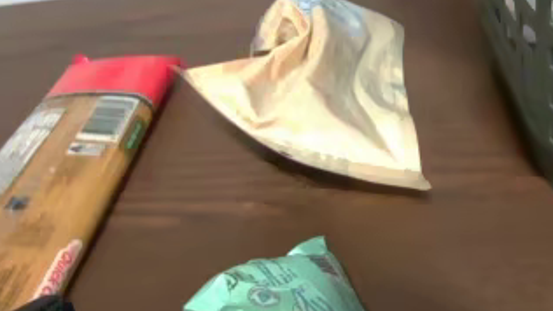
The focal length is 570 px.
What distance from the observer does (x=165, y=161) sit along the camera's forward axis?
15.58 inches

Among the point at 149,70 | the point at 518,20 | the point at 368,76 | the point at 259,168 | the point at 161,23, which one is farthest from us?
the point at 161,23

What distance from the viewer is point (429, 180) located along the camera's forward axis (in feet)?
1.096

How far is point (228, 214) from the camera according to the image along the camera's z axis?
1.136 feet

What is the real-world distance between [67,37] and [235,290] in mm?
410

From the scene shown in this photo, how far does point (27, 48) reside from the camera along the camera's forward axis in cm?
57.0

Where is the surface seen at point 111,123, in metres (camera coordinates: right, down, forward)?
(-0.108, -0.022, 0.394)

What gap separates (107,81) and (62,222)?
13.2 centimetres

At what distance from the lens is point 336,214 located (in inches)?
12.92

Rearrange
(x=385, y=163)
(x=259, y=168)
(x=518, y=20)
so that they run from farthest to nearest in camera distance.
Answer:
(x=259, y=168), (x=385, y=163), (x=518, y=20)

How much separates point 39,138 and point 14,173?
0.105ft

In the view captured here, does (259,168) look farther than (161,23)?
No

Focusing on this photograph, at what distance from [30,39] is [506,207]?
0.481 meters

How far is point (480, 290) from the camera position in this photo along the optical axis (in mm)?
271

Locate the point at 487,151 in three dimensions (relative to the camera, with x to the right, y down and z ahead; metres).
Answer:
(0.132, -0.002, 0.341)

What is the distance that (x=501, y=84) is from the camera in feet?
1.276

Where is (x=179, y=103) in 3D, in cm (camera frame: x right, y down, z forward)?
(-7.2, -4.0, 44.7)

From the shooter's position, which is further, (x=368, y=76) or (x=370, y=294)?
(x=368, y=76)

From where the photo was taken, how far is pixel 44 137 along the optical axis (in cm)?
39.1

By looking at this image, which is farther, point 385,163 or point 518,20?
point 385,163

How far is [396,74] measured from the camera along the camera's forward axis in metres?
0.416

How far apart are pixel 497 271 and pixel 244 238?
0.139 metres

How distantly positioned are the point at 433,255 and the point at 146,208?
6.98 inches
